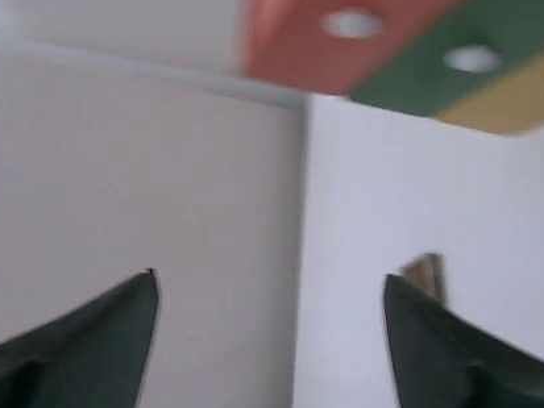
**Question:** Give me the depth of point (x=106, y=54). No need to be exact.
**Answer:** 0.83 m

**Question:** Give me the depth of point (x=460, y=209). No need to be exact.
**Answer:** 0.45 m

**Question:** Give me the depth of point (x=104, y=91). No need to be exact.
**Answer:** 0.83 m

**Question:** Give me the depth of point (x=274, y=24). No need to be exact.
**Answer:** 0.27 m

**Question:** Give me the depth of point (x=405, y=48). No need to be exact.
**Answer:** 0.28 m

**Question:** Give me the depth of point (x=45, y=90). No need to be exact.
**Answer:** 0.80 m

